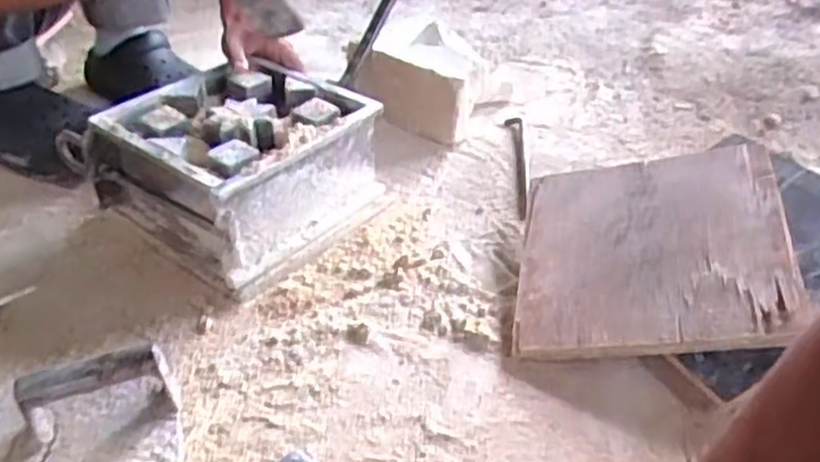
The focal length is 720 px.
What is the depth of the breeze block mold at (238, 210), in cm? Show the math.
Endpoints: (94, 187), (385, 187)
Physical size ≈ 32.5 cm
Size in the image = 385 - 94 = 291 px
Distance from the camera = focal length · physical size / size in the image = 720 · 32.5 / 291 = 80.4 cm
